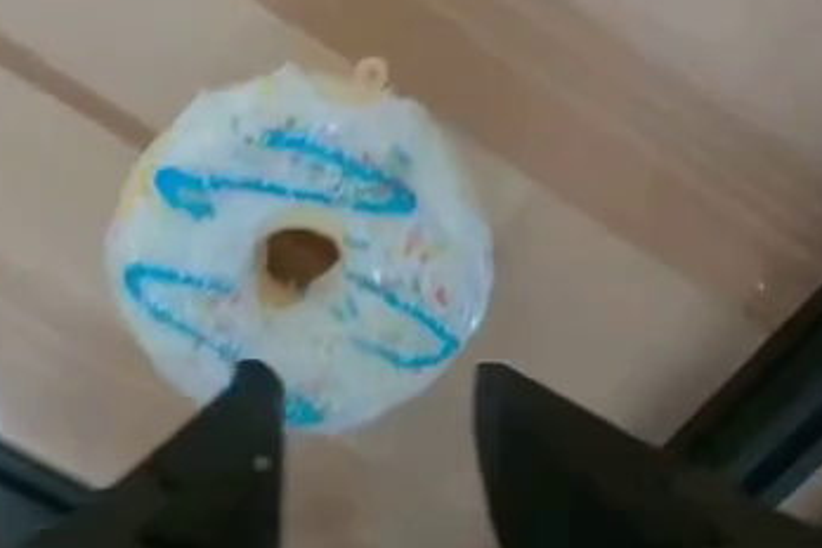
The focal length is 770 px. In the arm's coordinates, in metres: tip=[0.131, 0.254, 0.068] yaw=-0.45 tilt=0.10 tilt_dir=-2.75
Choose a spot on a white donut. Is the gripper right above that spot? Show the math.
White donut: pixel (296, 149)
Going straight down, the gripper lands at: (382, 274)
Gap right in the image ≈ -0.016 m
Gap up in the image ≈ 0.024 m
Image right, in the arm's axes = (cos(yaw), sin(yaw)) = (cos(-0.45), sin(-0.45)) = (0.900, -0.435)
Image up, in the arm's axes = (-sin(yaw), cos(yaw)) = (0.435, 0.900)
Move = gap right × image right + gap up × image up = -0.016 × (0.900, -0.435) + 0.024 × (0.435, 0.900) = (-0.004, 0.029) m
Target = tip + move = (0.131, 0.254) + (-0.004, 0.029) = (0.127, 0.283) m
Length of the move = √((-0.004)² + 0.029²) = 0.029 m
Lined up (within 0.02 m)? 0.029 ≥ 0.02, so no
